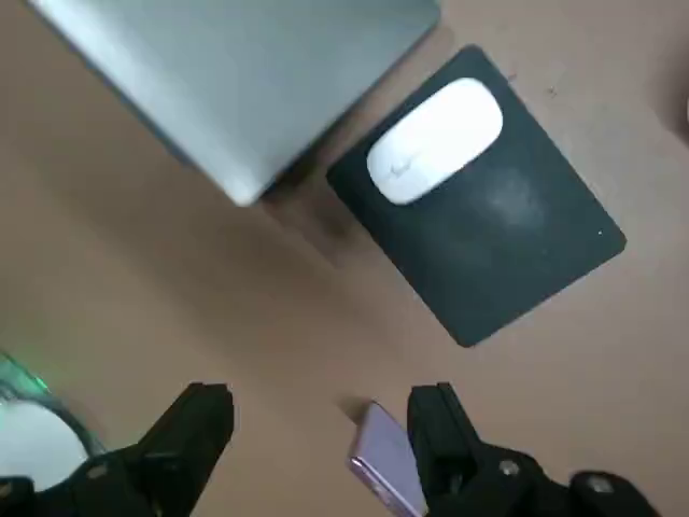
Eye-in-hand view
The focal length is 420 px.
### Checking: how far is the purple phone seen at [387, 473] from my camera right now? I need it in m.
Approx. 0.342 m.

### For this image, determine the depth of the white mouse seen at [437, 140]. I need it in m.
Approx. 0.324 m.

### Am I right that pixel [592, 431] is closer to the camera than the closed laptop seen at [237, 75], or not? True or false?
False.

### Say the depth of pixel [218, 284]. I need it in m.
Approx. 0.422 m.

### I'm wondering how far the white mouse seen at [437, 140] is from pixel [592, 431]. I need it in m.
Approx. 0.297 m.

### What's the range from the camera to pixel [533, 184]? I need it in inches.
Approx. 13.4 in.

